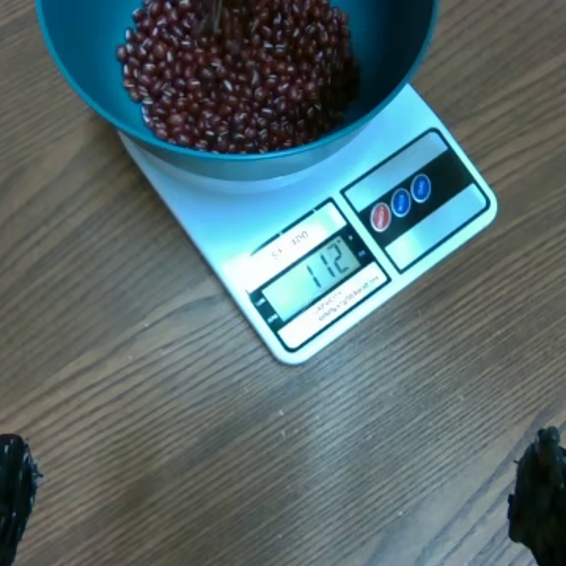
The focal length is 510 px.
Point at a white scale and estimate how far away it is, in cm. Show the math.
Pixel: (318, 241)
Endpoints: (204, 256), (424, 100)
Size in the image = √((424 − 204)² + (256 − 100)²) = 270 px
True size ≈ 15.1 cm
Depth = focal length × true size ÷ size in the image = 510 × 15.1 ÷ 270 = 28.5 cm
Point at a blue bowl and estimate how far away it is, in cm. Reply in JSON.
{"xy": [84, 24], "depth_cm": 23.4}
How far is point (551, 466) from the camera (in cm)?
8.5
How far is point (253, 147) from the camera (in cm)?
25.4
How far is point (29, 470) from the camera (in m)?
0.096
